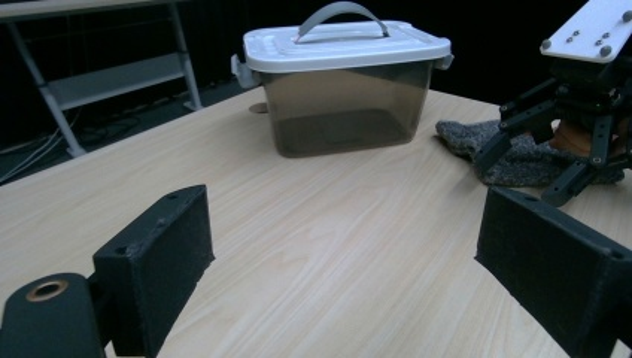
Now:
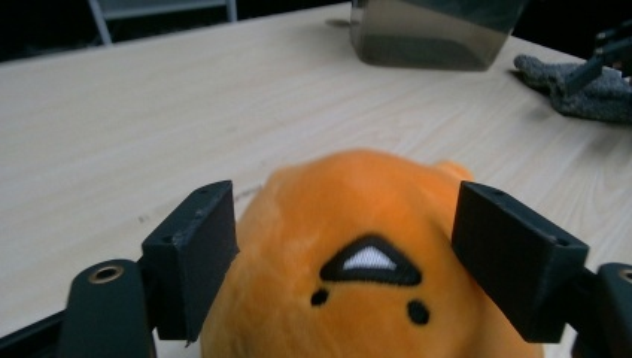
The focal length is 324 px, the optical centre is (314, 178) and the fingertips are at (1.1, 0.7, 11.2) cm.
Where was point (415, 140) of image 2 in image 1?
[324, 257]
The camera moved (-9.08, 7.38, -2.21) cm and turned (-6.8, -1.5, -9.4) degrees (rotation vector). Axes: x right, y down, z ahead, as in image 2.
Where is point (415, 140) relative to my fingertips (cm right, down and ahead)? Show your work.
Match in image 1: (324, 257)
Lens distortion: small
With the camera's turn undone = (324, 257) rotated by (6.8, 1.5, 9.4) degrees = (322, 219)
Parallax in x = 322 - 415 = -93 px
Pixels from centre = 322 - 314 = 8 px
Depth = (focal length * move right - pixels from centre * move ahead) / parallax = (324 * (-9.08) - 8 * (-2.21)) / (-93) = (-2941.92 - (-17.68)) / (-93) = -2924.24 / (-93) = 31.4 cm
Right of the camera = (x - centre x) * depth / focal length = (415 - 314) * 31.4 / 324 = 9.8 cm
Down from the camera = (y - centre y) * depth / focal length = (140 - 178) * 31.4 / 324 = -3.7 cm
Offset = (right, down, depth) - fingertips = (9.8, -3.7, 31.4) - (1.1, 0.7, 11.2) = (8.7, -4.4, 20.2) cm
Between the fingers? no
